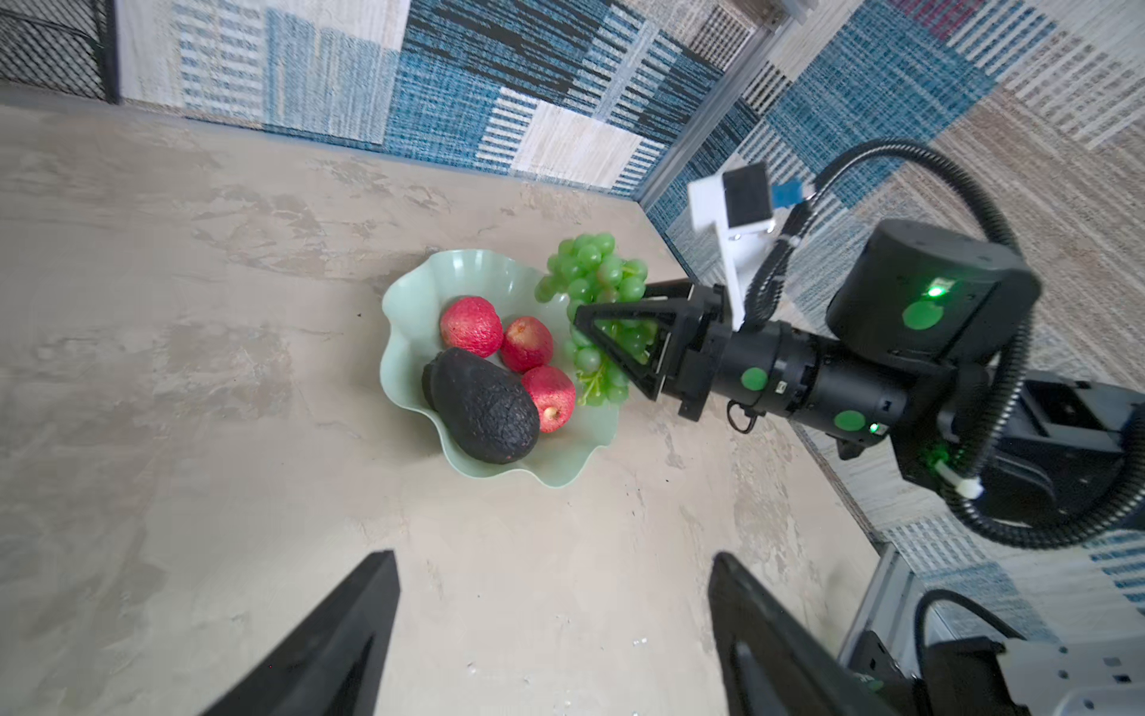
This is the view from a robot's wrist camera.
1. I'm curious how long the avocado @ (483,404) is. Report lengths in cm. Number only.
8.8
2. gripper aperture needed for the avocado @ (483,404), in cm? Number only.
6.0
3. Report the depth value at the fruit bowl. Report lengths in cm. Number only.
40.3
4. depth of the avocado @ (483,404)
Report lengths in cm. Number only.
27.4
